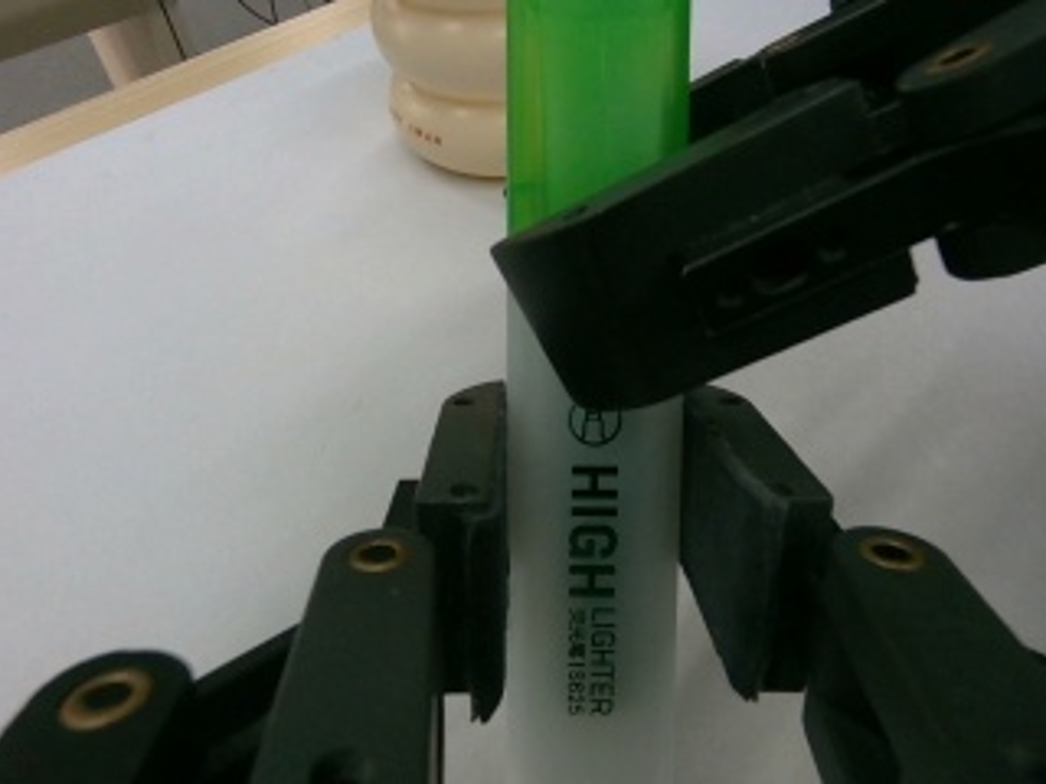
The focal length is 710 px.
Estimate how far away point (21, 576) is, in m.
0.189
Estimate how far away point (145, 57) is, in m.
1.807
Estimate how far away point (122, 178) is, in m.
0.318
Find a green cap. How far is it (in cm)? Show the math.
Location: (596, 99)
Opposite edges: (508, 117), (688, 117)
Size in the image = 688 - 508 = 180 px
Actual size ≈ 2.0 cm
Depth = focal length × actual size / size in the image = 710 × 2.0 / 180 = 7.9 cm
